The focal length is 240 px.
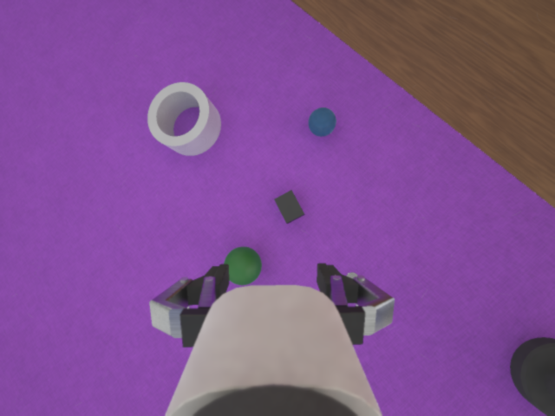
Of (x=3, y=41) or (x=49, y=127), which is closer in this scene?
(x=49, y=127)

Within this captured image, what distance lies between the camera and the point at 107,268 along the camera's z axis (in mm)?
431

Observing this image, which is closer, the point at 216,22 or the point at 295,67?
the point at 295,67

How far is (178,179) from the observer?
1.401 feet

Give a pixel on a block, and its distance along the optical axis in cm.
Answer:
[289, 206], 37.1 cm

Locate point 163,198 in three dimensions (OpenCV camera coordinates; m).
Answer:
(-0.202, -0.018, 0.428)

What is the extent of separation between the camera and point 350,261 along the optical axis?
364mm

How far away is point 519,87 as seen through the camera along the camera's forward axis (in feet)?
1.627

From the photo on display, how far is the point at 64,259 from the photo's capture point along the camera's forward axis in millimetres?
447

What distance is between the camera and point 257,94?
1.378 ft

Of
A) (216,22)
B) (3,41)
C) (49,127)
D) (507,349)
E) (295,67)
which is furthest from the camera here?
(3,41)

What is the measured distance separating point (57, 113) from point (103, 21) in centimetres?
21.1

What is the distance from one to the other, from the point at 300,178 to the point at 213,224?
0.164 metres

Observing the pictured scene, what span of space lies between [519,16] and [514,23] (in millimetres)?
14

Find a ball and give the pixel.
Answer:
(243, 265)

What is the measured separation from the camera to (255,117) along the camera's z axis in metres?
0.416

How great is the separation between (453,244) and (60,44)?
82.8 cm

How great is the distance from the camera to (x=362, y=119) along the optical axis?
0.385m

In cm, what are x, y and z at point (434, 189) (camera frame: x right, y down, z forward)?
(23.1, -2.8, 35.6)
